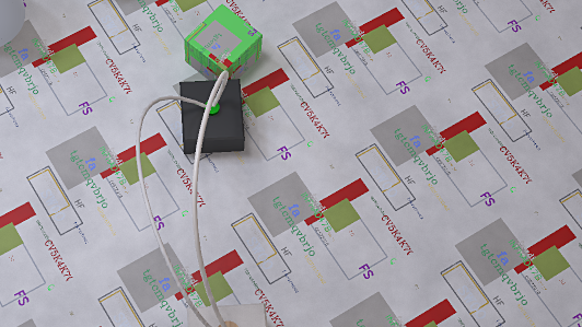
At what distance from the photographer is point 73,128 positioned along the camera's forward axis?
1.13 m

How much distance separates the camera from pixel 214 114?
110.9 cm

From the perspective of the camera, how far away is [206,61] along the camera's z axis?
3.722 feet

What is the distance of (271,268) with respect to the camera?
3.544 feet

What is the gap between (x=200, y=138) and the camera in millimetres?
925

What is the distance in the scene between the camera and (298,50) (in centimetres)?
119.1

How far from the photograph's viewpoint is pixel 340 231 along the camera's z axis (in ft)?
3.62

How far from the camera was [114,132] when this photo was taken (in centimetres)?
113.2
